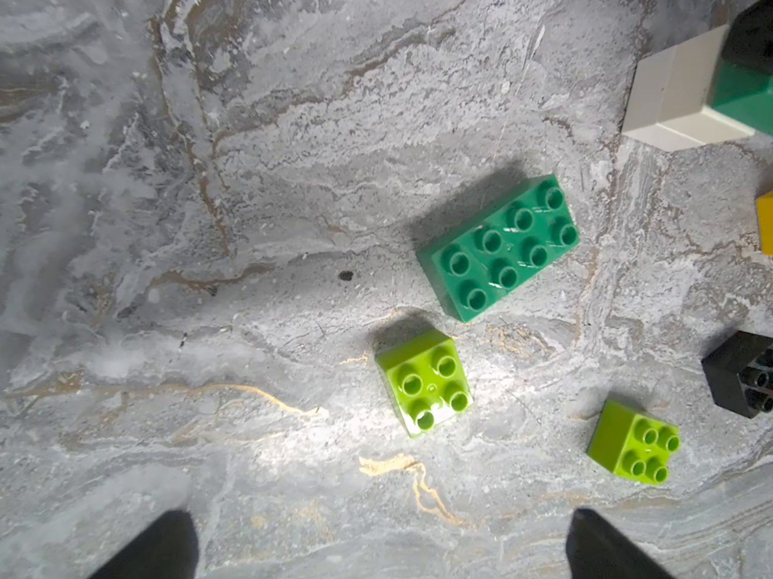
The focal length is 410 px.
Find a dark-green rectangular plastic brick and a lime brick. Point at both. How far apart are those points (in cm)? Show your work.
Dark-green rectangular plastic brick: pixel (505, 245), depth ≈ 16.3 cm
Lime brick: pixel (424, 377), depth ≈ 16.3 cm
Difference across the image ≈ 5.9 cm
Depth difference = 16.3 - 16.3 = 0.0 cm
Straight-line distance = √(difference across the image² + depth difference²) = √(5.9² + 0.0²) = 5.9 cm
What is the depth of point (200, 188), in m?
0.149
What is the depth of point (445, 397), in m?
0.166
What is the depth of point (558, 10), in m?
0.172
